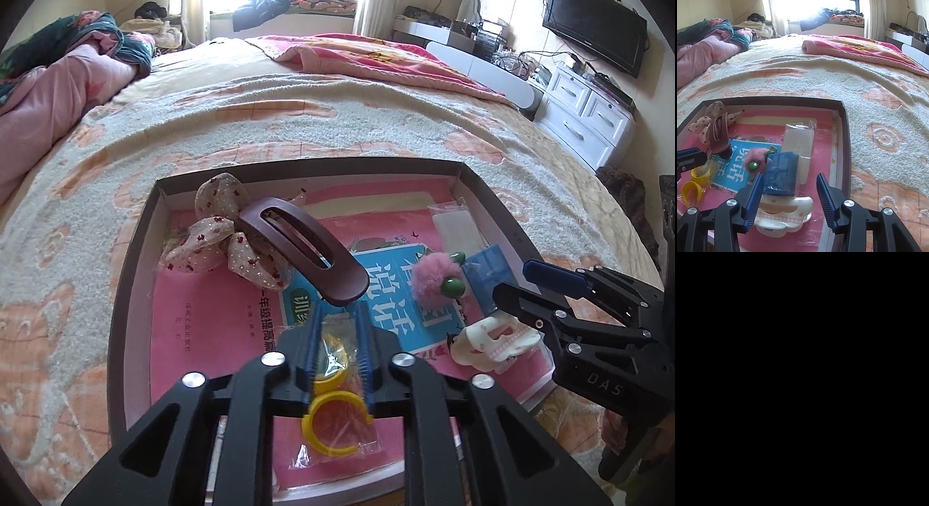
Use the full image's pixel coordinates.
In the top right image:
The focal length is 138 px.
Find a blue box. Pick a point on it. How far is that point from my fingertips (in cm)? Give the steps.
Where the fingertips would meet: pixel (790, 180), depth: about 12.9 cm
Blue box: pixel (782, 172), depth: about 12.7 cm
Forward = object depth - fingertip depth = 12.7 - 12.9 = -0.2 cm
Right of the fingertips: about -0.8 cm
Down from the fingertips: about -0.8 cm
Distance = sqrt(forward^2 + right^2 + down^2) = sqrt((-0.2)^2 + (-0.8)^2 + (-0.8)^2) = 1.1 cm
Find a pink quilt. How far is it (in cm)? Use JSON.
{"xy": [686, 60], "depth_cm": 51.7}
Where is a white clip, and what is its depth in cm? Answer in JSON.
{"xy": [784, 210], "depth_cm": 11.4}
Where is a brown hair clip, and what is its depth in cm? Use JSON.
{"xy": [719, 135], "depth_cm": 18.8}
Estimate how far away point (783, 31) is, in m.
1.807
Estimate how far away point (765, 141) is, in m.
0.208
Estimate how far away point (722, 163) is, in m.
0.185
